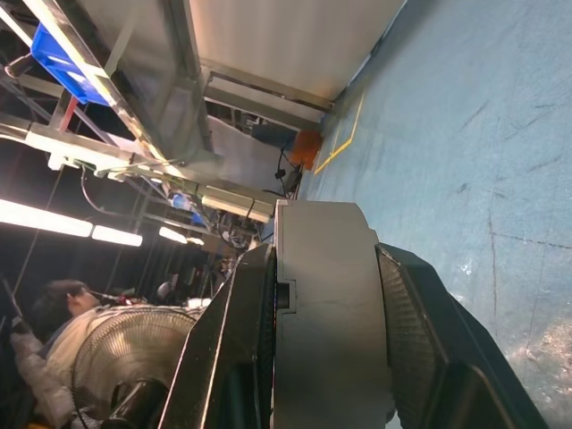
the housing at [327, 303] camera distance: 8 cm.
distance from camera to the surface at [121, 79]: 62 cm.
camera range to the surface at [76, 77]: 60 cm.
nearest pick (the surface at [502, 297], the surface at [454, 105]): The surface at [502, 297].
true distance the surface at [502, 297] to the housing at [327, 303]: 16 cm.
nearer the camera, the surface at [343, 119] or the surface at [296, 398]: The surface at [296, 398].
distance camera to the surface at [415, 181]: 36 cm.
